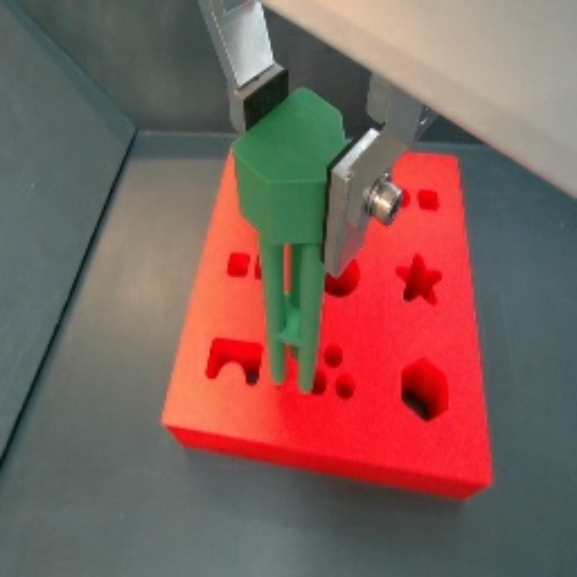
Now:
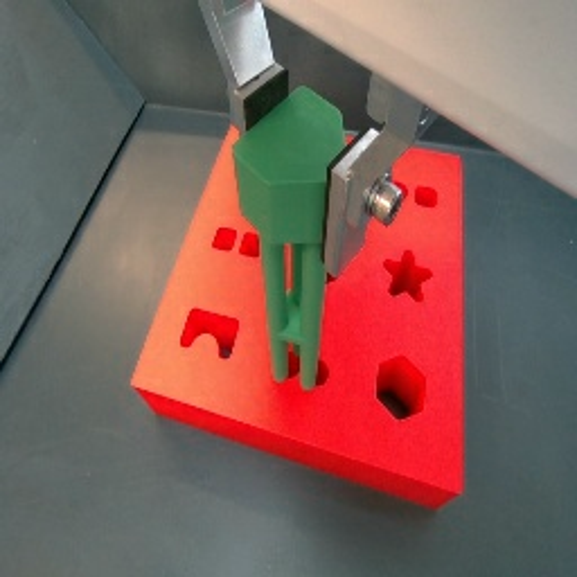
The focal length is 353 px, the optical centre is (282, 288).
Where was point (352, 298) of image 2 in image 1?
[369, 309]
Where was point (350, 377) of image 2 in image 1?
[376, 387]
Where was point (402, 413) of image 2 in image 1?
[425, 413]
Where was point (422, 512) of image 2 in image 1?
[451, 505]
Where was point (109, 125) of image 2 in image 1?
[103, 157]
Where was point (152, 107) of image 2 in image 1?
[144, 134]
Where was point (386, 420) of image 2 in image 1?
[414, 423]
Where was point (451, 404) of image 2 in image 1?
[474, 400]
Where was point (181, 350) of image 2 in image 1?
[208, 382]
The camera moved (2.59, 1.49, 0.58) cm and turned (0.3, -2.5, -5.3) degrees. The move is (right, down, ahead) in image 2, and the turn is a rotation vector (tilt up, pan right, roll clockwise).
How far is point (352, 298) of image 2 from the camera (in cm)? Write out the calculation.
Same point in image 1: (369, 309)
Lens distortion: small
Corrected for the turn = (369, 309) rotated by (-0.3, 2.5, 5.3) degrees = (383, 320)
Parallax in x = 383 - 352 = 31 px
Pixels from centre = 383 - 282 = 101 px
Depth = (focal length · move right - pixels from centre · move ahead) / parallax = (353 · 2.59 - 101 · 0.58) / 31 = (914.27 - 58.58) / 31 = 855.69 / 31 = 27.6 cm
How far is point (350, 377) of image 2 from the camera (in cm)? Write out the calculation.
Same point in image 1: (376, 387)
Lens distortion: small, but non-square pixels can throw off triangulation
Depth ≈ 24.4 cm
